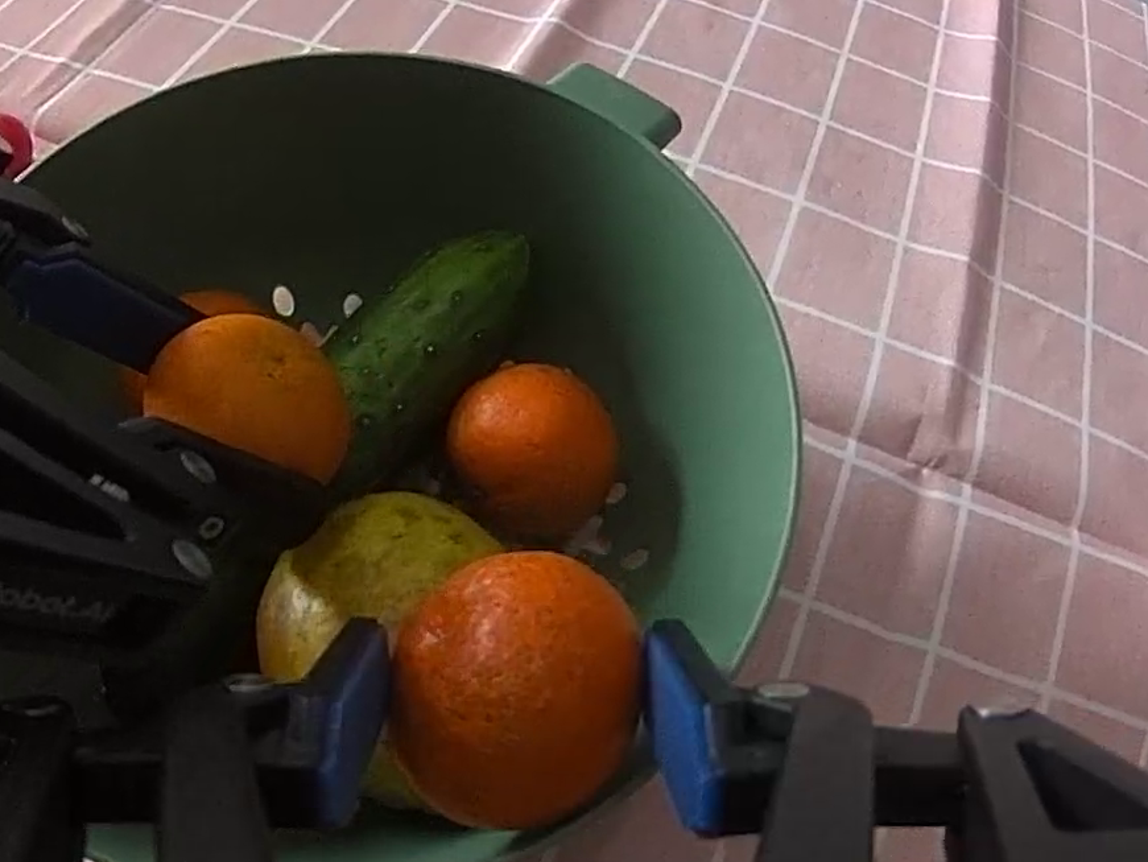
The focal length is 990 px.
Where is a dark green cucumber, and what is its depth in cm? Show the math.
Pixel: (412, 350)
Edges: (363, 303), (461, 394)
Apparent span = sqrt((461 - 363)^2 + (394 - 303)^2) = 134 px
Physical span ≈ 3.3 cm
Distance = focal length * physical span / apparent span = 990 * 3.3 / 134 = 24.4 cm
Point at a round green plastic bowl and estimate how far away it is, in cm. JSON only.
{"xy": [309, 177], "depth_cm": 25.4}
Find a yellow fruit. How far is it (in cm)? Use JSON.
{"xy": [383, 553], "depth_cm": 19.0}
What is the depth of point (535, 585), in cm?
13.0
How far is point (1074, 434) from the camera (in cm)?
27.8
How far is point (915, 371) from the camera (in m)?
0.285
